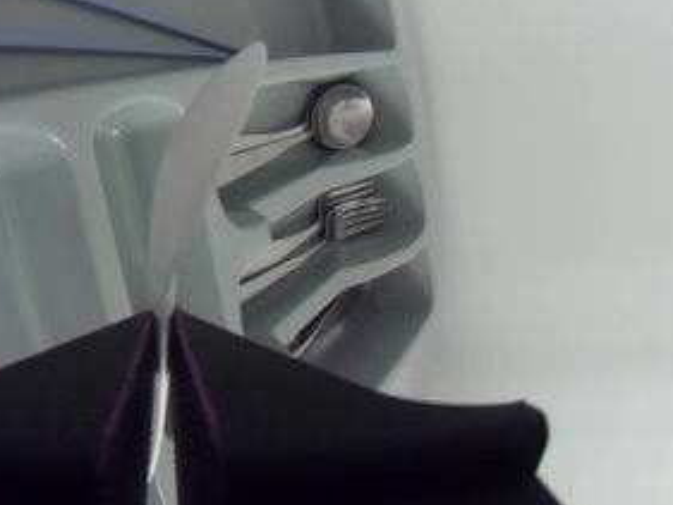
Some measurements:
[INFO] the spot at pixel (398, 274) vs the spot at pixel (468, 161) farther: spot at pixel (468, 161)
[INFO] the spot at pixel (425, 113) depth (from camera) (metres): 0.635
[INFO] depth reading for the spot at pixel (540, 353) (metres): 0.682
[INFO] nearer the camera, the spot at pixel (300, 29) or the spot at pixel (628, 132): spot at pixel (300, 29)
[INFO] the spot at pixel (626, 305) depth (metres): 0.615
